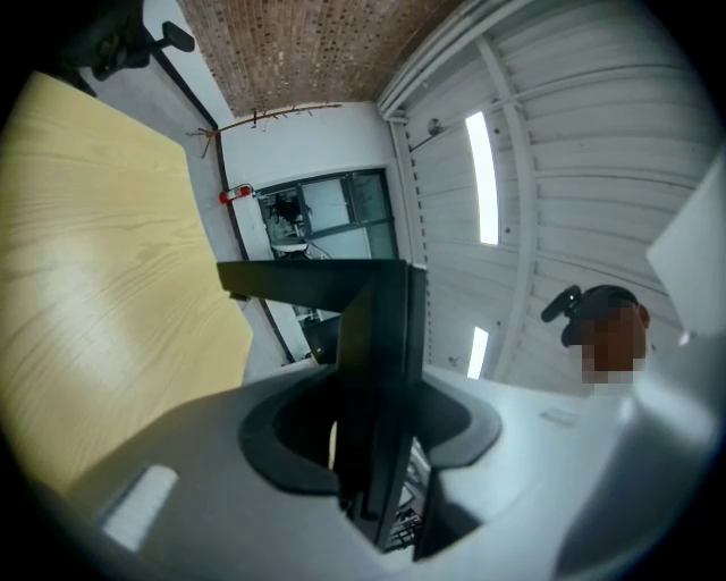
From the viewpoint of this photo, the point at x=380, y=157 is 2.28 m away.
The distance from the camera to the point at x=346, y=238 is 2.76 m.
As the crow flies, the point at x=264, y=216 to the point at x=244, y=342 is 2.41 m.
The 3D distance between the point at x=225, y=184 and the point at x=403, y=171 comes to 2.57 m.
